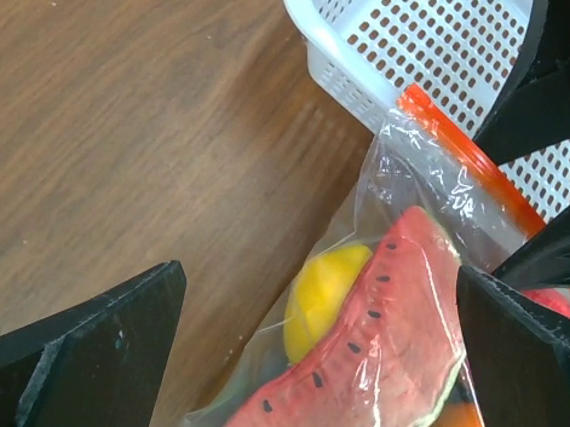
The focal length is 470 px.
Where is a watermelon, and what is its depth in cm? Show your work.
Position in the image: (318, 388)
Opposite edges: (322, 338), (426, 426)
Size in pixels = sqrt((426 - 322)**2 + (426 - 338)**2) = 136 px
Physical size ~ 5.8 cm
Depth = focal length * physical size / size in pixels = 470 * 5.8 / 136 = 20.0 cm
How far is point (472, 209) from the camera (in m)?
0.24
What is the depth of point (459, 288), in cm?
14.5
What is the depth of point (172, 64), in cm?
30.9
